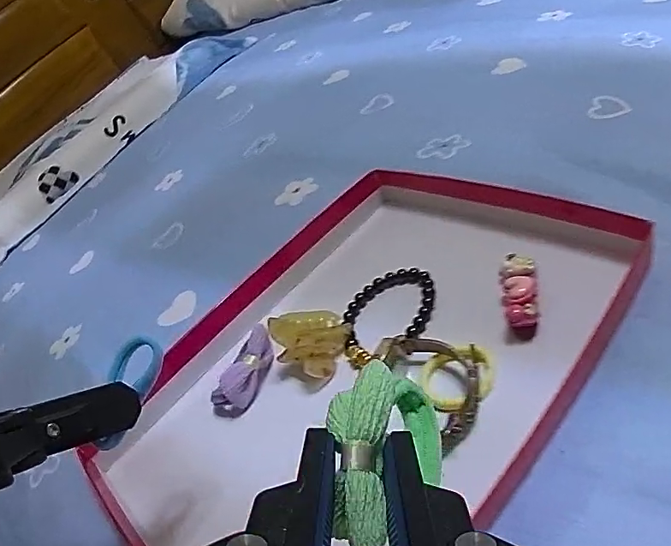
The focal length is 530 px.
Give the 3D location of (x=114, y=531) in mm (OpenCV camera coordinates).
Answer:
(-127, 143, 253)

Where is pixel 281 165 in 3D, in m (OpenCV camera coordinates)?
(-0.055, -0.109, 0.530)

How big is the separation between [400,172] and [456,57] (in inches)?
10.60

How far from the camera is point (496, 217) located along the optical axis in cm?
32.4

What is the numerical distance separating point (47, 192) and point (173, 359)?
0.661 meters

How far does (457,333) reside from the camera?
27.5cm

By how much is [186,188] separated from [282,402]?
0.387 metres

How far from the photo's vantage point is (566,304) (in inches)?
10.14

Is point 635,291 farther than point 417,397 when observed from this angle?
Yes

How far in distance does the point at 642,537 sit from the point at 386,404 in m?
0.125

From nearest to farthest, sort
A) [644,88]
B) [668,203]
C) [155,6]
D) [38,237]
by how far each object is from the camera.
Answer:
[668,203], [644,88], [38,237], [155,6]

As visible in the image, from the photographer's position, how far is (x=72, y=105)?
115.7 centimetres

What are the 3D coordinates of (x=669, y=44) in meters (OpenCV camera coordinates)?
(0.326, -0.233, 0.409)

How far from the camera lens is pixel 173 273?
1.490ft

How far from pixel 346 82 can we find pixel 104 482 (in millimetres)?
530

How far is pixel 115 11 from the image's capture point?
1.193 meters

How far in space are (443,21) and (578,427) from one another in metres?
0.628

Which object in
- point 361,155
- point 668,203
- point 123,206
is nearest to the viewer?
point 668,203

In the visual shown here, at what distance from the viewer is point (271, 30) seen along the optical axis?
40.94 inches

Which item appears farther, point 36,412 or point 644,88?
point 644,88

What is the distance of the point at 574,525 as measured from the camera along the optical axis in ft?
0.567

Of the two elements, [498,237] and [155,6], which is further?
[155,6]

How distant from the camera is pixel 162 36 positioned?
1295 millimetres
